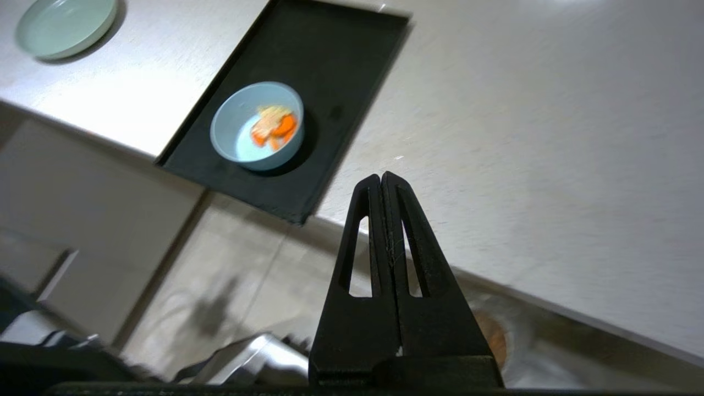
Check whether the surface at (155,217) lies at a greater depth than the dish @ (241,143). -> yes
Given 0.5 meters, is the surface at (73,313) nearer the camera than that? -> no
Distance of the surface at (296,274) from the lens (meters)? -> about 1.306 meters
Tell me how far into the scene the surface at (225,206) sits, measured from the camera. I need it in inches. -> about 57.8 inches
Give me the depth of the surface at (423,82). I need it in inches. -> about 20.4 inches
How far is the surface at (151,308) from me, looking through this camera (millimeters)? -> about 1333 millimeters
